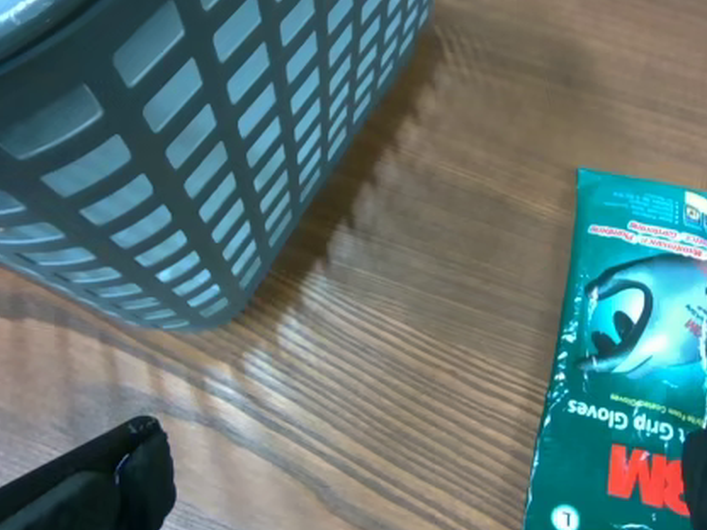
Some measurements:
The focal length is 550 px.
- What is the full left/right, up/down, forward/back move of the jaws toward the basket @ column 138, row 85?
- Left 0.088 metres, up 0.045 metres and forward 0.097 metres
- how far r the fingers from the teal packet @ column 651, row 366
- 0.297 metres
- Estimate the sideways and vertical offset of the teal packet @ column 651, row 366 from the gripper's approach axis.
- Right 0.139 metres and down 0.150 metres
